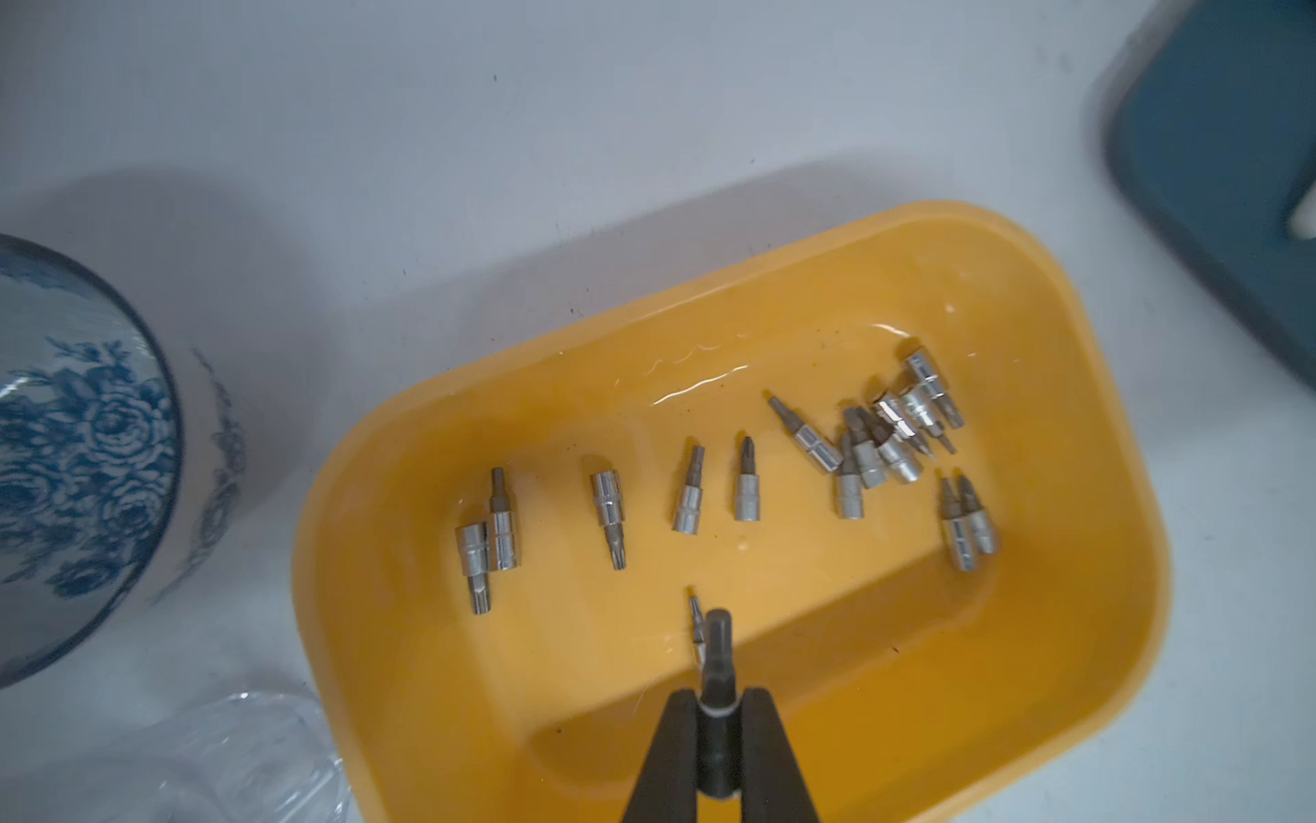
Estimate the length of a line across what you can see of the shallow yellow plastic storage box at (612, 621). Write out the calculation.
Physical size ≈ 26.2 cm
Edge pixels: (332, 723), (1130, 435)
Size in pixels = sqrt((1130 - 332)^2 + (723 - 435)^2) = 848 px
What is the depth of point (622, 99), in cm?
21.4
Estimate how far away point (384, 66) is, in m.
0.203
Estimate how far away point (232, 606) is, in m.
0.177
